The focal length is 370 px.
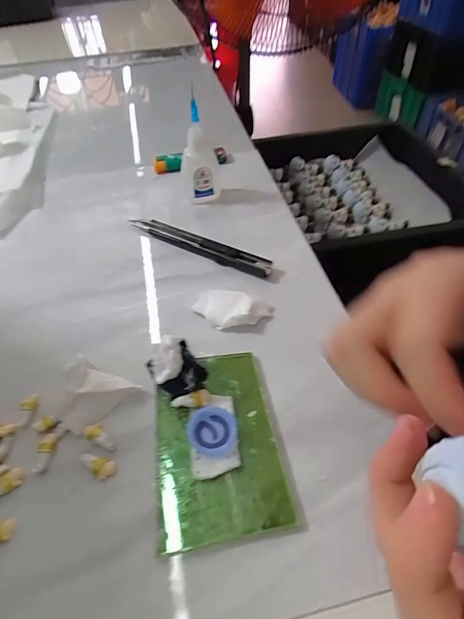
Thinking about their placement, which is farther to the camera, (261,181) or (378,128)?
(378,128)

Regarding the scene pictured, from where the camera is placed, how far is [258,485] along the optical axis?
0.190 metres

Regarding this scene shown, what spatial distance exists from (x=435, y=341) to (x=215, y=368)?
0.133 meters

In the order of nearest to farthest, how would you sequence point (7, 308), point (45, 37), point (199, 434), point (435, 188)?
point (199, 434) → point (7, 308) → point (435, 188) → point (45, 37)

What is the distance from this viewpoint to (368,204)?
0.583 metres

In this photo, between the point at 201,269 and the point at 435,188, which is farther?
the point at 435,188

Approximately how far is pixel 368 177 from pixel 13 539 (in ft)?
2.219

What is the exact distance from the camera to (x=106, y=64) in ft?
1.947

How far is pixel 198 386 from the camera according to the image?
0.712 ft

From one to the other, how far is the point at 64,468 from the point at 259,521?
0.354 ft

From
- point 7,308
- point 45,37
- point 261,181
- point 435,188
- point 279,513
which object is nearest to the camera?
point 279,513

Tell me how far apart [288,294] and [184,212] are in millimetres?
136

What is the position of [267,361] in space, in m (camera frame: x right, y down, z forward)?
(0.023, 0.034, 0.241)

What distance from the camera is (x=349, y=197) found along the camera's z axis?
597 mm

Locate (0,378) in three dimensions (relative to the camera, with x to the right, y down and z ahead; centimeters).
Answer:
(-14.9, 4.4, 23.6)

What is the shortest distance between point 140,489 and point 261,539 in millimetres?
67

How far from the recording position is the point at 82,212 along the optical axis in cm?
35.7

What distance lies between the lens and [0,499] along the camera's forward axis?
0.191 m

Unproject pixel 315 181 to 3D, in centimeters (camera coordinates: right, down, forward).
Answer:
(14.4, -22.0, 63.2)

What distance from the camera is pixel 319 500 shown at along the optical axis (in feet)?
0.614

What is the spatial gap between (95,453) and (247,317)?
12.3cm

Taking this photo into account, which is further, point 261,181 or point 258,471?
point 261,181

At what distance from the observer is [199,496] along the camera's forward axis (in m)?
0.187
